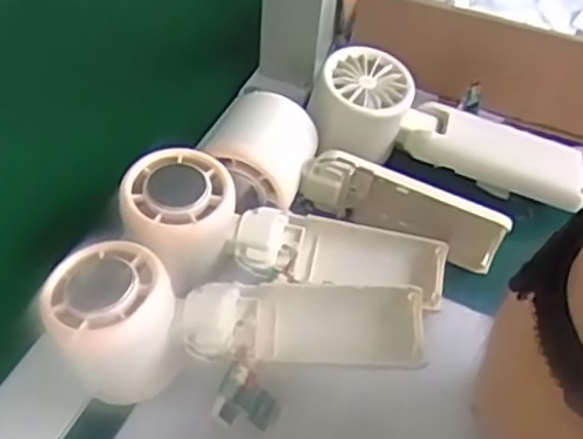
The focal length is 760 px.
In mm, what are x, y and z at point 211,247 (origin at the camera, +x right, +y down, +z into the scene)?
(-39, 13, 374)

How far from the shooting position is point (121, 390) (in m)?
0.341

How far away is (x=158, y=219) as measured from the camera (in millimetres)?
362

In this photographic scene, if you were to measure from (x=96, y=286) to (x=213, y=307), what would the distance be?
0.053m

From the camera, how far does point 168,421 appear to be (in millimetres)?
334

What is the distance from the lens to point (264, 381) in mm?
331

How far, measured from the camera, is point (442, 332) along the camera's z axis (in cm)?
37.9

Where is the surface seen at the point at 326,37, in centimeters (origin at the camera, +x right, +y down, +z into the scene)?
(2.2, -11.5, 48.6)

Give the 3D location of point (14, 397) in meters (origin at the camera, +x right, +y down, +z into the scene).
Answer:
(-0.126, 0.081, 0.346)

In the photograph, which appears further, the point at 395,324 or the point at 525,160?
the point at 525,160

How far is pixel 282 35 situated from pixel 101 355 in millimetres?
242

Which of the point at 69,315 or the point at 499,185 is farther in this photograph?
the point at 499,185

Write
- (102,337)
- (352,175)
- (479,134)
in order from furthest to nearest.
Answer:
1. (479,134)
2. (352,175)
3. (102,337)

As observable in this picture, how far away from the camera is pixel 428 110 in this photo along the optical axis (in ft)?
1.470

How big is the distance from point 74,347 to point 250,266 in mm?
96

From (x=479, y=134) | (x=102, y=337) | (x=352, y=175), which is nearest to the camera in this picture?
(x=102, y=337)

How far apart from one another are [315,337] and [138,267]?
0.084 metres

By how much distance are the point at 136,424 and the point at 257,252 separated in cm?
10.0

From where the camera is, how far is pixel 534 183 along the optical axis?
432 mm

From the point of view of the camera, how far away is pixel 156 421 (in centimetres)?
33.5

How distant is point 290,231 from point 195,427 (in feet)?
0.385

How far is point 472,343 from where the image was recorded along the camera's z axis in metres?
0.377

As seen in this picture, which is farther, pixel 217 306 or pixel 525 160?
pixel 525 160
